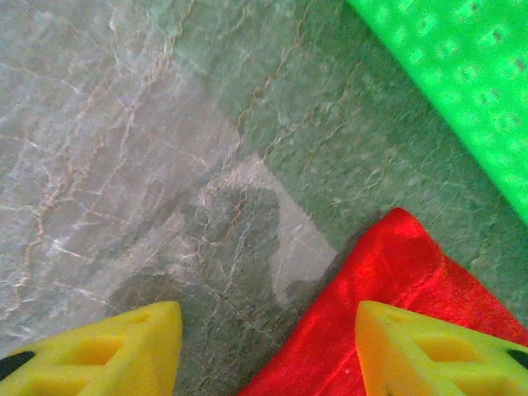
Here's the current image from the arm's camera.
Prompt: How much does the wrist need to advance for the fingertips to be even with the red cloth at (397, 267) in cm?
Response: I'd say 0.8 cm.

Prompt: how much do i slide the jaws over and up or down so they're lined up on the red cloth
Give it in cm.
Response: Needs 3.9 cm to the right and 1.1 cm up to point at the red cloth.

